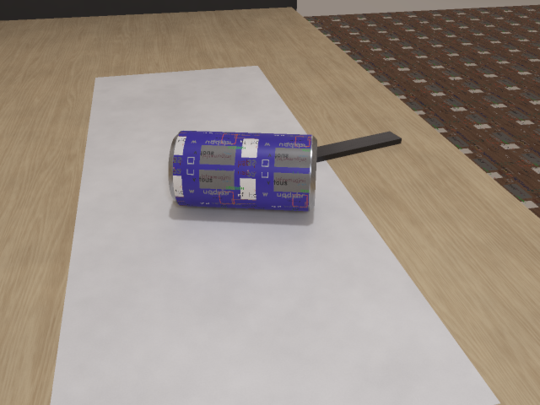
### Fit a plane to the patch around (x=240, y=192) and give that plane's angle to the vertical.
6°

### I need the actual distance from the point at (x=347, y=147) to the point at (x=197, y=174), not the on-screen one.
19.7 cm

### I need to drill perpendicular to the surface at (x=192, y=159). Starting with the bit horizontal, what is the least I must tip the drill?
42°

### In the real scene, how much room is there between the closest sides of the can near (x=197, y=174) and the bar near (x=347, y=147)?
5.1 cm

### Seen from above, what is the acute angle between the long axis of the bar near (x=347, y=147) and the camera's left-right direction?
25°

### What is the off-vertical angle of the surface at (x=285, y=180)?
16°

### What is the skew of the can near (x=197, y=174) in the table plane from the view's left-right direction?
5°

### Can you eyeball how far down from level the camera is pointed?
31°

